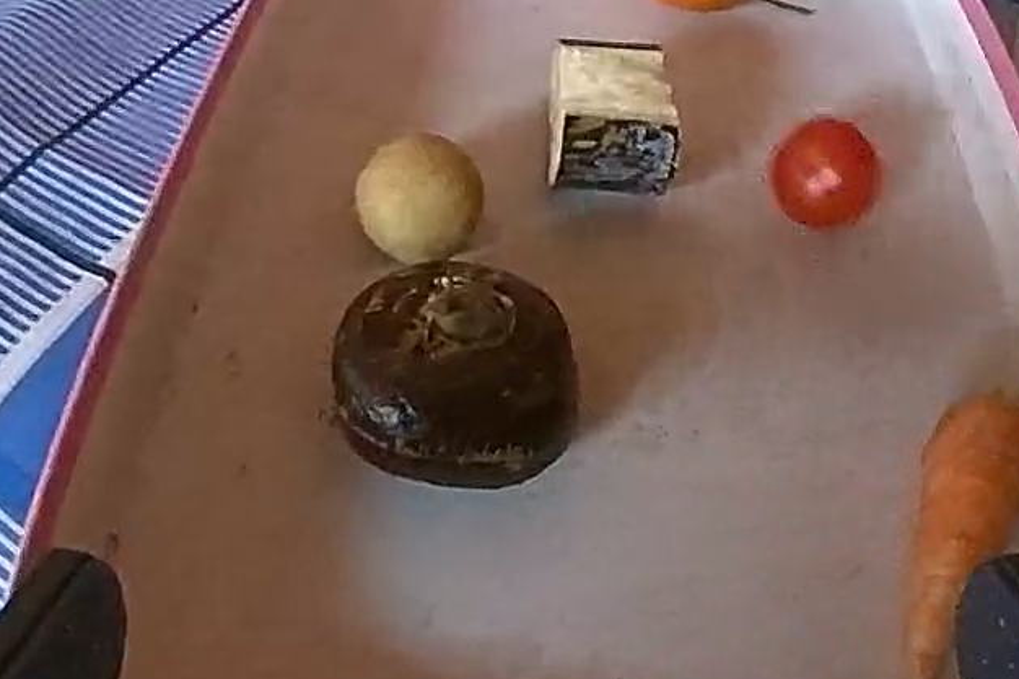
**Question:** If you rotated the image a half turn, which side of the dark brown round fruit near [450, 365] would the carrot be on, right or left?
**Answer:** left

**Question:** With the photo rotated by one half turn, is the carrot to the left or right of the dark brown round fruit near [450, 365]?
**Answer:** left

